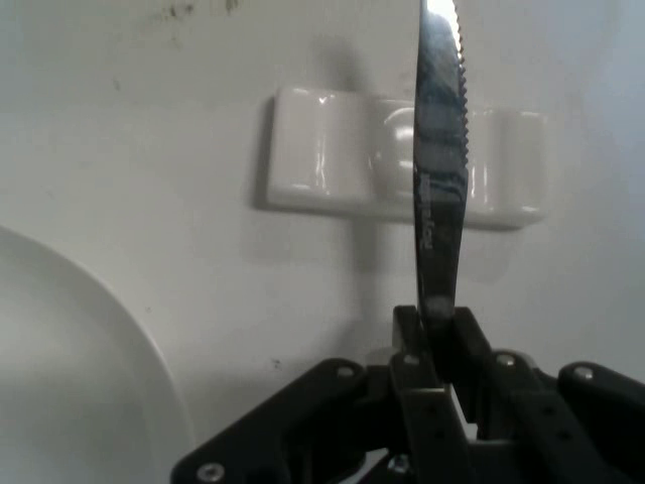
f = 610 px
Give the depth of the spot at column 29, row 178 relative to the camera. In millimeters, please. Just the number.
224
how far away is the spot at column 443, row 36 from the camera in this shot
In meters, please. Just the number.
0.16
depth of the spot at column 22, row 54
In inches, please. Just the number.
9
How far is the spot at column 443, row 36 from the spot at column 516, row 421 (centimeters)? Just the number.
10
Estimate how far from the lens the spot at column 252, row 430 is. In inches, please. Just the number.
4
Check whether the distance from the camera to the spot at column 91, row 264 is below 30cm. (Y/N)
Y
